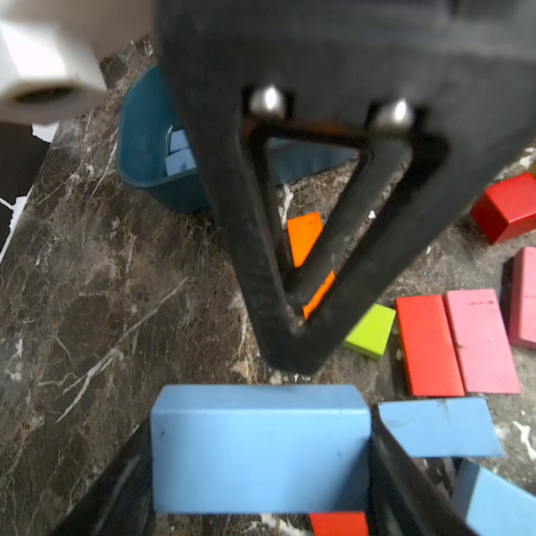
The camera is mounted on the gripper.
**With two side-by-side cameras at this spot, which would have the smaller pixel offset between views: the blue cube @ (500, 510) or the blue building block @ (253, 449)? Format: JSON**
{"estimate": "the blue cube"}

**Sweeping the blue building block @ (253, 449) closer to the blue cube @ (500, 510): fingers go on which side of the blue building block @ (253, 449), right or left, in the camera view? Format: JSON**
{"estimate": "left"}

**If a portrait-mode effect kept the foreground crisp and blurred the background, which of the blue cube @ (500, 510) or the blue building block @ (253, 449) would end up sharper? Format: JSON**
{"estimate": "the blue building block"}

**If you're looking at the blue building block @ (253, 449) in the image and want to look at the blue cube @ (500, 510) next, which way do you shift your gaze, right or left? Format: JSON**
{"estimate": "right"}

